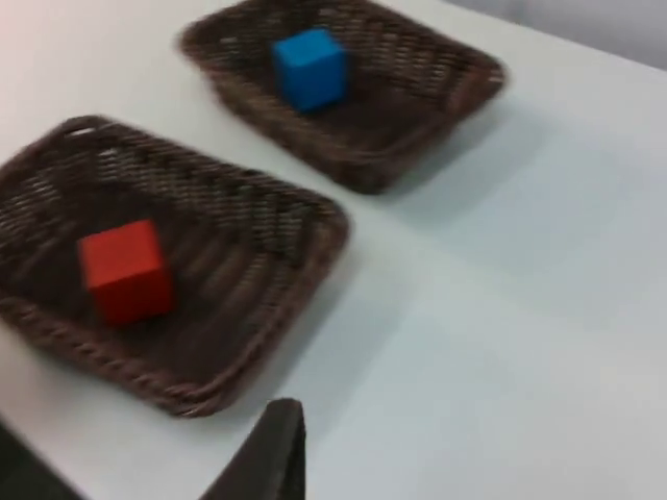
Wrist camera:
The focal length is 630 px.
### please estimate depth for the red cube near (128, 280)
around 17.3 inches

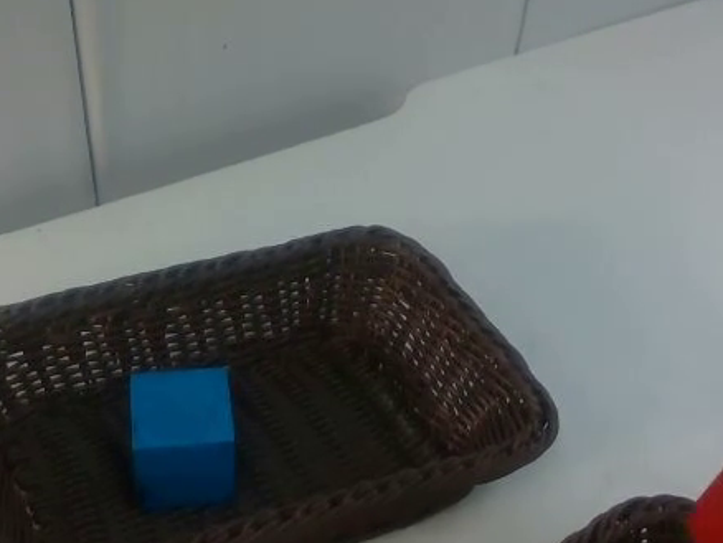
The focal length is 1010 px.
### please estimate depth for the blue cube
around 19.5 inches

